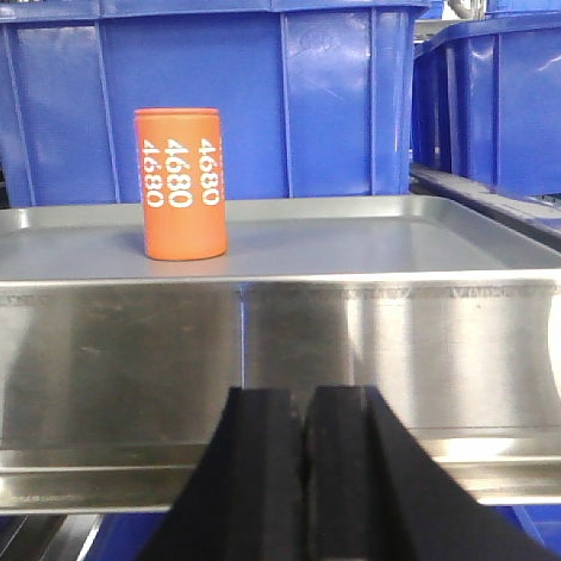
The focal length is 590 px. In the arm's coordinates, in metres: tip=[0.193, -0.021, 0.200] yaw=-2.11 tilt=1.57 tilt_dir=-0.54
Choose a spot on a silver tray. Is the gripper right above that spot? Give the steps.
Silver tray: at (19, 237)
Where the gripper would land: (296, 412)
Offset right in the image ~ -0.196 m
Offset up in the image ~ 0.301 m
Image right, in the arm's axes = (cos(yaw), sin(yaw)) = (cos(-2.11), sin(-2.11)) = (-0.513, -0.858)
Image up, in the arm's axes = (-sin(yaw), cos(yaw)) = (0.858, -0.513)
Move = offset right * image right + offset up * image up = -0.196 * (-0.513, -0.858) + 0.301 * (0.858, -0.513) = (0.359, 0.014) m
Target = tip + move = (0.193, -0.021) + (0.359, 0.014) = (0.552, -0.007) m
Length of the move = sqrt(0.359**2 + 0.014**2) = 0.359 m
Lined up (within 0.02 m)? 0.359 >= 0.02, so no
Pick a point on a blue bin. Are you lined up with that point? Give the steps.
Blue bin: at (305, 78)
Where the gripper would land: (296, 412)
Offset right in the image ~ 0.013 m
Offset up in the image ~ 0.379 m
Image right, in the arm's axes = (cos(yaw), sin(yaw)) = (cos(-2.11), sin(-2.11)) = (-0.513, -0.858)
Image up, in the arm's axes = (-sin(yaw), cos(yaw)) = (0.858, -0.513)
Move = offset right * image right + offset up * image up = 0.013 * (-0.513, -0.858) + 0.379 * (0.858, -0.513) = (0.319, -0.206) m
Target = tip + move = (0.193, -0.021) + (0.319, -0.206) = (0.512, -0.227) m
Length of the move = sqrt(0.319**2 + (-0.206)**2) = 0.380 m
Lined up (within 0.02 m)? 0.380 >= 0.02, so no
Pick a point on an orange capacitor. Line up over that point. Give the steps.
Orange capacitor: at (179, 139)
Where the gripper would land: (296, 412)
Offset right in the image ~ -0.058 m
Offset up in the image ~ 0.211 m
Image right, in the arm's axes = (cos(yaw), sin(yaw)) = (cos(-2.11), sin(-2.11)) = (-0.513, -0.858)
Image up, in the arm's axes = (-sin(yaw), cos(yaw)) = (0.858, -0.513)
Move = offset right * image right + offset up * image up = -0.058 * (-0.513, -0.858) + 0.211 * (0.858, -0.513) = (0.211, -0.058) m
Target = tip + move = (0.193, -0.021) + (0.211, -0.058) = (0.404, -0.079) m
Length of the move = sqrt(0.211**2 + (-0.058)**2) = 0.219 m
Lined up before the move (within 0.02 m)? 0.219 >= 0.02, so no
